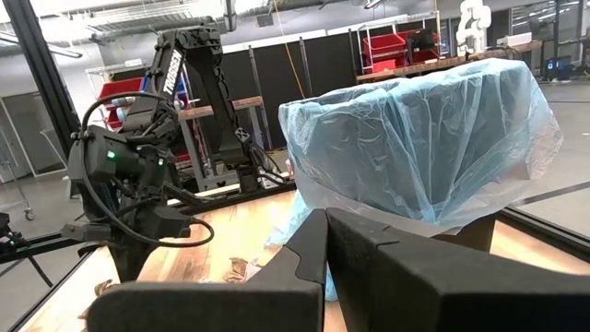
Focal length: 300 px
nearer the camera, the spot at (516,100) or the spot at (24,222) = spot at (516,100)
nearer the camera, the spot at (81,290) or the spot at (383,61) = spot at (81,290)
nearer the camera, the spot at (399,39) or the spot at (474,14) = spot at (474,14)
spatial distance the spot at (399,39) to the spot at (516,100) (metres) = 4.14
